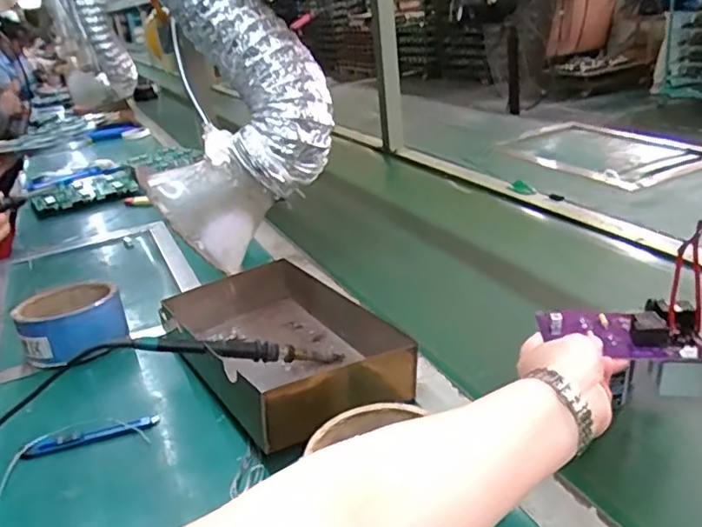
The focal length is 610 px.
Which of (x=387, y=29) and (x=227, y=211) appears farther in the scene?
(x=387, y=29)

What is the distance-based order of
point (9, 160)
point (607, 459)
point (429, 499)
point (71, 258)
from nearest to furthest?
point (429, 499) → point (607, 459) → point (71, 258) → point (9, 160)

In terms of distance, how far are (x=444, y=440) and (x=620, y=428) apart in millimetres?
264

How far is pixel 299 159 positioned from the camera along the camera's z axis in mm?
845

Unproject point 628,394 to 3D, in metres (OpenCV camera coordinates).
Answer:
(0.264, 0.124, 0.581)

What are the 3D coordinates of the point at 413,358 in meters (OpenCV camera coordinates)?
(0.059, 0.090, 0.581)

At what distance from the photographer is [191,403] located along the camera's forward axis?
649mm

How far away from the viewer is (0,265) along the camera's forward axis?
1.133 meters

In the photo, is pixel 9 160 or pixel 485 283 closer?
pixel 485 283

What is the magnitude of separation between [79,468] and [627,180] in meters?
1.018

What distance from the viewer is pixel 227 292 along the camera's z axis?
76.6 centimetres

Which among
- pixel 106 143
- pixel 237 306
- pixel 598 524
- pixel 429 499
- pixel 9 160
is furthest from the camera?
pixel 106 143

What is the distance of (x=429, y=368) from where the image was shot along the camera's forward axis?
64.8cm

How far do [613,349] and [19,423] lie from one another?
2.026 feet

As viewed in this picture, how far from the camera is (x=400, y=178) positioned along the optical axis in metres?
1.508

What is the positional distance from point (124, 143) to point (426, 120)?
132.2cm

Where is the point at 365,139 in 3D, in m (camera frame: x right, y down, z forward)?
(0.041, -0.358, 1.767)

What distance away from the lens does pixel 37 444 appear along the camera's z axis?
0.595 meters

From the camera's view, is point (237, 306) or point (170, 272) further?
point (170, 272)

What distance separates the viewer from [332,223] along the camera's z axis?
1131 millimetres

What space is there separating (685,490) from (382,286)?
2.338 feet

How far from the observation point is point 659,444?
0.523 meters

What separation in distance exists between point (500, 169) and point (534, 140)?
0.245m
